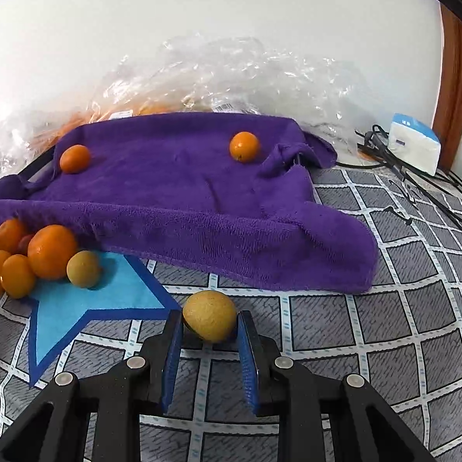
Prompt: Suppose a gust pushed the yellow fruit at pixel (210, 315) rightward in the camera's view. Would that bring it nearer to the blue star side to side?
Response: No

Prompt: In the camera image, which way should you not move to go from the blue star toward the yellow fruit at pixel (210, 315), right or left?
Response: Left

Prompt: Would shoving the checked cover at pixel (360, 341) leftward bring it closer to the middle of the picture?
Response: Yes

